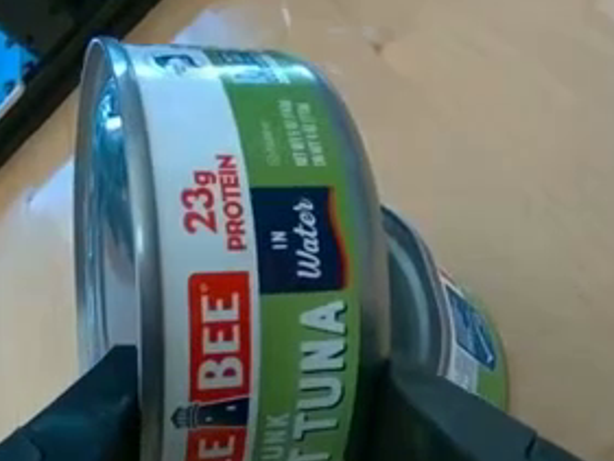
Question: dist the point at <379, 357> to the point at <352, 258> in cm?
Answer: 1.4 centimetres.

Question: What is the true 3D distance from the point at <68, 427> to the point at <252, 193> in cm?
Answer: 3.6 centimetres.

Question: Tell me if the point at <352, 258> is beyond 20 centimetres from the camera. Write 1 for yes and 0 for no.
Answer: 0

